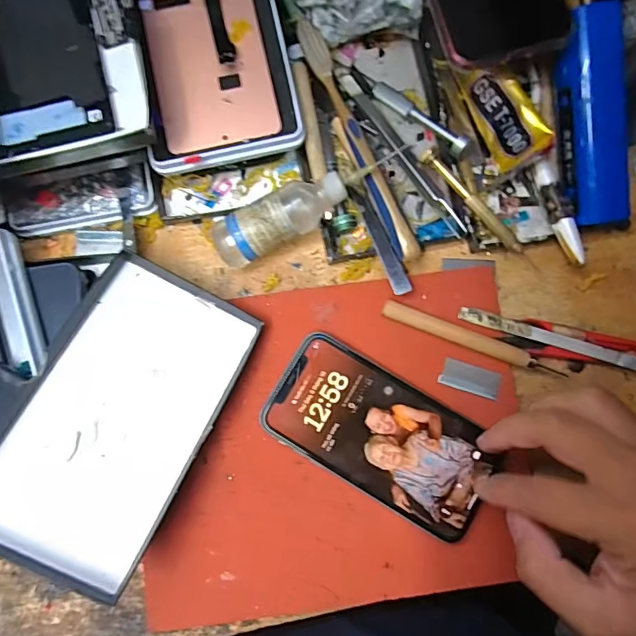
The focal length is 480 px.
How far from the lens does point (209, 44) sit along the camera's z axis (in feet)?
0.993

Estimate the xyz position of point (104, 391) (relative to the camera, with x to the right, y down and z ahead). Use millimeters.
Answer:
(-132, 45, 294)

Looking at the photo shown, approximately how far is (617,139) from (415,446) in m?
0.231

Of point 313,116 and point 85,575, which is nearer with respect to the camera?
point 85,575

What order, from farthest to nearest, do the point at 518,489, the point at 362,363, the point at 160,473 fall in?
the point at 362,363, the point at 160,473, the point at 518,489

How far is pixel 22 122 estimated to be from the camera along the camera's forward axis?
270 mm

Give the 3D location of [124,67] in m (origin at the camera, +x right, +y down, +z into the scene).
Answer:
(-0.112, -0.145, 0.274)

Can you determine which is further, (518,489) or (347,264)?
(347,264)

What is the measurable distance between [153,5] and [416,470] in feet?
1.125

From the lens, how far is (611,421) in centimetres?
24.5

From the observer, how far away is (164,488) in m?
0.283

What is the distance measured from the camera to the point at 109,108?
27.1cm

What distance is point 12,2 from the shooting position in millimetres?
276

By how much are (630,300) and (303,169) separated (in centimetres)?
24.7

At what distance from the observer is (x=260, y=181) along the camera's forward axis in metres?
0.341

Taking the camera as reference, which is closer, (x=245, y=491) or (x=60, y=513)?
(x=60, y=513)

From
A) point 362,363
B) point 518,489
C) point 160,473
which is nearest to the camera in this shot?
point 518,489

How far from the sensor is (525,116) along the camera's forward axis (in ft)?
1.016

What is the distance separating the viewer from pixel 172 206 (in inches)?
13.37

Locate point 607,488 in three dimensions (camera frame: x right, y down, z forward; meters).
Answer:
(0.137, 0.081, 0.230)

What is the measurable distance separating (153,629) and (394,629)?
0.501 feet

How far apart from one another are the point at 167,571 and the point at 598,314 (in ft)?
1.099

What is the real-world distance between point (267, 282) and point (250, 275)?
0.014 meters
